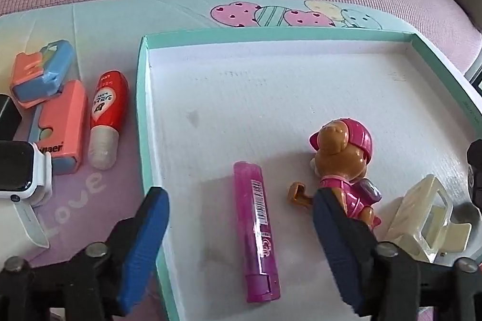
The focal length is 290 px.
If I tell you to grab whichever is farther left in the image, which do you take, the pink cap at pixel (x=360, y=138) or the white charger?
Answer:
The white charger.
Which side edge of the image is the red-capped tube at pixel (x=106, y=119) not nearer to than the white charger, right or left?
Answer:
Left.
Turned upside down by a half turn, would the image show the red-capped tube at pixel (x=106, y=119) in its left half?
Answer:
No.
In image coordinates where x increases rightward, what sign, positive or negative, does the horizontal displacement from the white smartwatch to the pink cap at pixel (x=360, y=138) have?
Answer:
Positive.
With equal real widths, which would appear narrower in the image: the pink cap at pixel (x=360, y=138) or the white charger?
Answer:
The pink cap.
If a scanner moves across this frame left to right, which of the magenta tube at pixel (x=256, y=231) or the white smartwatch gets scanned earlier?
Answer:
The white smartwatch.
